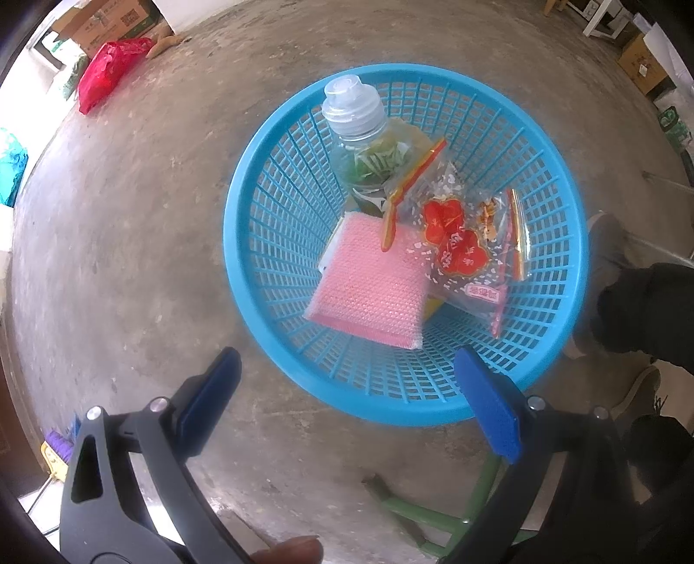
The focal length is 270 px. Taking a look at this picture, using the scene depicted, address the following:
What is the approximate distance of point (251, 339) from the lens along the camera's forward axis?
0.36 meters

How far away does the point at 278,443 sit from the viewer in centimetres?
34.5

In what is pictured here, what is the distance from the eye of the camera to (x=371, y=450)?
33.8 centimetres

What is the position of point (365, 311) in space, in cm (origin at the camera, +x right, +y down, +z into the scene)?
(1.1, 2.5, 19.1)

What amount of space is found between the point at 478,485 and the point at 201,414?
47.1cm

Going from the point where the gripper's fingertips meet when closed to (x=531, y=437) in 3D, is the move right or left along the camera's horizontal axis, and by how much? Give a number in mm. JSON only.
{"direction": "right", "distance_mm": 51}

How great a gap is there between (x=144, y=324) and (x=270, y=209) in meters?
0.39

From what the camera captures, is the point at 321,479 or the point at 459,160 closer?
the point at 459,160

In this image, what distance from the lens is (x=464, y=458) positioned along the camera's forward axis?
1.075 feet

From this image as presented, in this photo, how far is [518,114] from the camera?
150 millimetres

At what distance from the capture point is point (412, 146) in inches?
8.10

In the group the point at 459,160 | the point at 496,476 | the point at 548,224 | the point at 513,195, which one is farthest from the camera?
the point at 496,476

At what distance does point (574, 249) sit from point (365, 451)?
1.219 ft

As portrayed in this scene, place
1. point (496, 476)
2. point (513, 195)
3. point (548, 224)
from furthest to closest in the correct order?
point (496, 476) → point (513, 195) → point (548, 224)

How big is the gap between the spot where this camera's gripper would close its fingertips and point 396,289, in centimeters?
7.6

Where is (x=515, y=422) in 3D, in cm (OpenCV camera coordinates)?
(4.9, 4.3, 5.8)

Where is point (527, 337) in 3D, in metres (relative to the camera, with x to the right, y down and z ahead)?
(0.132, 0.045, 0.161)

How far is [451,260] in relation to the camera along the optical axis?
0.684 feet

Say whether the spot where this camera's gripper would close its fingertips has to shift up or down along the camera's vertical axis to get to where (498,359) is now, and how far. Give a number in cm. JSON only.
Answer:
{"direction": "down", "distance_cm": 2.7}

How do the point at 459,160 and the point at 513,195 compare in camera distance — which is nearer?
the point at 513,195

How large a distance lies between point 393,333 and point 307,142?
16.0cm

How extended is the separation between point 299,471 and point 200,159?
56.2cm

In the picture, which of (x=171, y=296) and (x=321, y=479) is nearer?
(x=321, y=479)

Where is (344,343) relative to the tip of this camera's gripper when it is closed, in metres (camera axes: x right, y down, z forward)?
(-0.004, 0.017, 0.072)

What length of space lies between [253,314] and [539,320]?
0.648 feet

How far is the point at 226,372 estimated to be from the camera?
0.10m

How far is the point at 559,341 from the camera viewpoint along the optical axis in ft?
0.43
